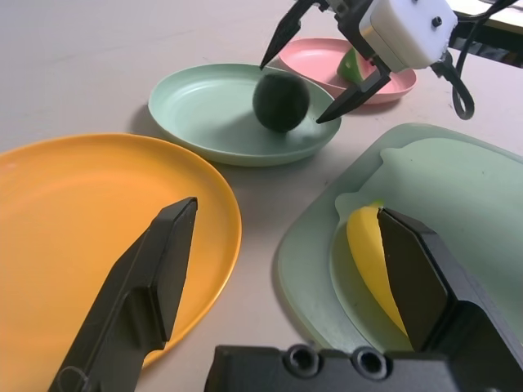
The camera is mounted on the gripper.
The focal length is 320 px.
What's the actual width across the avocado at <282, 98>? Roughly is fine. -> 54 millimetres.
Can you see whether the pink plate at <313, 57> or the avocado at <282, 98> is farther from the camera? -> The pink plate.
